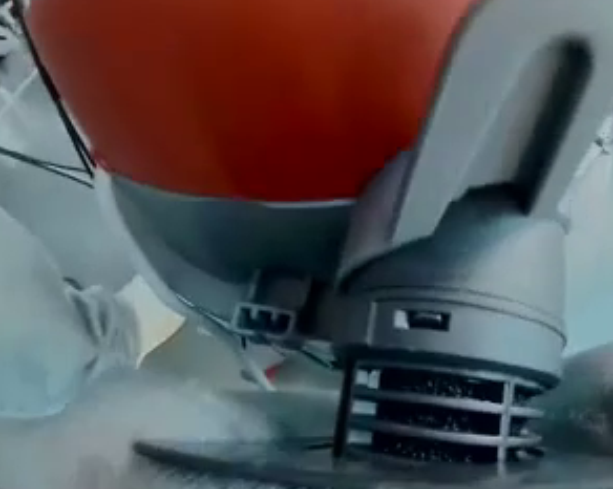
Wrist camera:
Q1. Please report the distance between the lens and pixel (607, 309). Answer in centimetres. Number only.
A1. 33.6

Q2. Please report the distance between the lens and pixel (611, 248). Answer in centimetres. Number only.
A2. 38.1

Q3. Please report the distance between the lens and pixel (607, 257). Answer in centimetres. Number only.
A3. 37.7

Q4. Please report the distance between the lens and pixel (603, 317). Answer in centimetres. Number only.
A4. 33.3

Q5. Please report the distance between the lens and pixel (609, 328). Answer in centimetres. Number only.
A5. 32.2

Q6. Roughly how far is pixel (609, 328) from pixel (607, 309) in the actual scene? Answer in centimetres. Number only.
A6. 3.3

